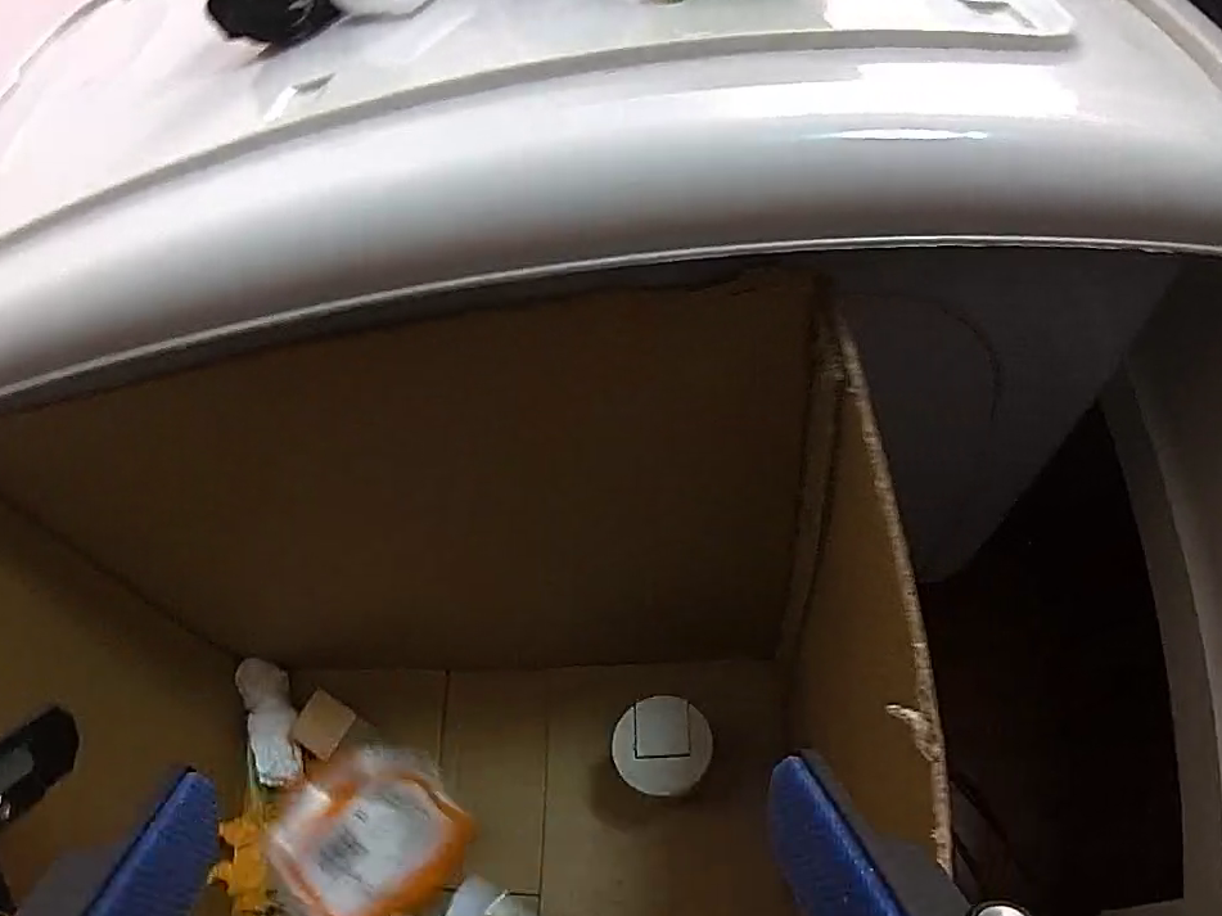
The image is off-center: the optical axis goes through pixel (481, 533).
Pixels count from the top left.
Where would the white round lid be in the camera's coordinate system (x right, y down, z forward)? Give x, y, z in centimeters.

(8.1, 8.7, 36.5)

